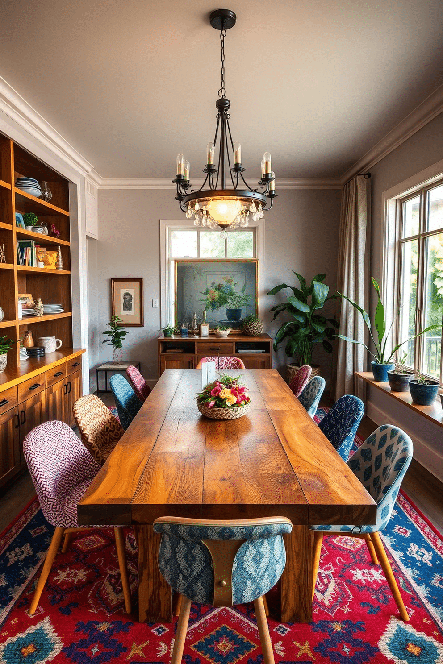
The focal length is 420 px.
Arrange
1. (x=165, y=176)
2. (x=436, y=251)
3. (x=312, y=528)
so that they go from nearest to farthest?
(x=312, y=528), (x=436, y=251), (x=165, y=176)

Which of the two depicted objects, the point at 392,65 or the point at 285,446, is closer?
the point at 285,446

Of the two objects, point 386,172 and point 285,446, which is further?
point 386,172

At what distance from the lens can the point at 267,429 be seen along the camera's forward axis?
2.10 m

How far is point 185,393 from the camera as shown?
2.84 m

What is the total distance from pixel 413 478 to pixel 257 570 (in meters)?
2.29

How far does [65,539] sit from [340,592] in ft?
4.68

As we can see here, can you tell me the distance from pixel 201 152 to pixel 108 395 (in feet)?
10.6

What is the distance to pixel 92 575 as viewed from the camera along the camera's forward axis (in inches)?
81.0

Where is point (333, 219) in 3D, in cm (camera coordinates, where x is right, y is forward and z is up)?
(151, 561, 152)

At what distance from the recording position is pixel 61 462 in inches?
78.9

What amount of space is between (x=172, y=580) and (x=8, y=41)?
2.95 m

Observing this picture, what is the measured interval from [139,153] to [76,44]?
6.58ft

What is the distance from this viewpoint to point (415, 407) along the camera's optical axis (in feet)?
9.42

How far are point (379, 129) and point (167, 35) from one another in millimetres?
2255

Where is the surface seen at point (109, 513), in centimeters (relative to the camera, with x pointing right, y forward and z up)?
(-36, 135, -59)

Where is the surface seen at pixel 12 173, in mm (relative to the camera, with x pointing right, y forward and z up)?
(-1625, 3246, 1232)

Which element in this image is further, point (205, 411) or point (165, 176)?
point (165, 176)

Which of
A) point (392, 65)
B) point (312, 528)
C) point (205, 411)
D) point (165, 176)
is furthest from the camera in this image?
point (165, 176)

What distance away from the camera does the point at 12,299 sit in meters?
3.33

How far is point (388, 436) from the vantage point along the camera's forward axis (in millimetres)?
1894

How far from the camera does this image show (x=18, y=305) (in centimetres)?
354

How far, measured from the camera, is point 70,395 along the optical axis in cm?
416
